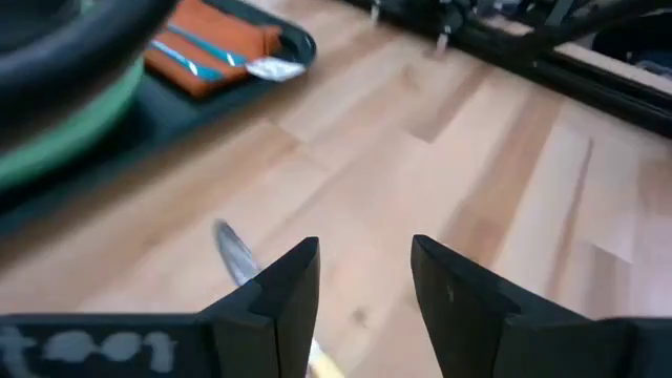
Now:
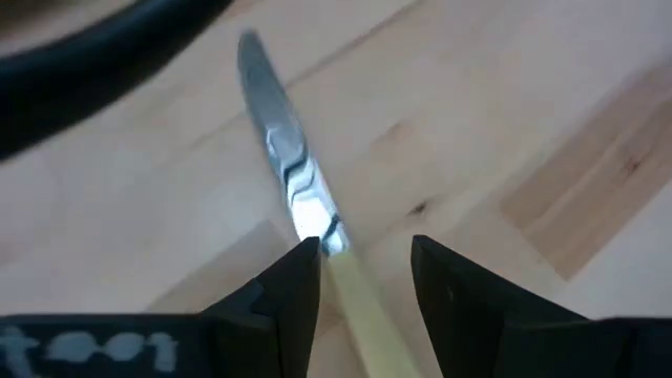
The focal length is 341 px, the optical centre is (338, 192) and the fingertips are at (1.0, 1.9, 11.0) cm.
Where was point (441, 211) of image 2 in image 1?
[373, 318]
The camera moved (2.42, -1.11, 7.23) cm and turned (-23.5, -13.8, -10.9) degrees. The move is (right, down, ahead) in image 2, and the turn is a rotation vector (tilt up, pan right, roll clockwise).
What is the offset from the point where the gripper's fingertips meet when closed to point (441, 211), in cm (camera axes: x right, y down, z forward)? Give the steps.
Match in image 1: (373, 318)
Lens distortion: small
With the camera's turn undone = (373, 318) rotated by (23.5, 13.8, 10.9) degrees = (444, 187)
Disparity in y = 187 − 211 = -24 px
Pixels from centre = 187 − 192 = -5 px
Depth = (focal length × move down − pixels from centre × move ahead) / disparity = (341 × (-1.11) − (-5) × 7.23) / (-24) = (-378.51 − (-36.15)) / (-24) = -342.36 / (-24) = 14.3 cm
Right of the camera = (x − centre x) × depth / focal length = (441 − 338) × 14.3 / 341 = 4.3 cm
Down from the camera = (y − centre y) × depth / focal length = (211 − 192) × 14.3 / 341 = 0.8 cm
Offset = (right, down, depth) − fingertips = (4.3, 0.8, 14.3) − (1.0, 1.9, 11.0) = (3.3, -1.1, 3.3) cm
If I closed now, would that point be between the fingertips? no
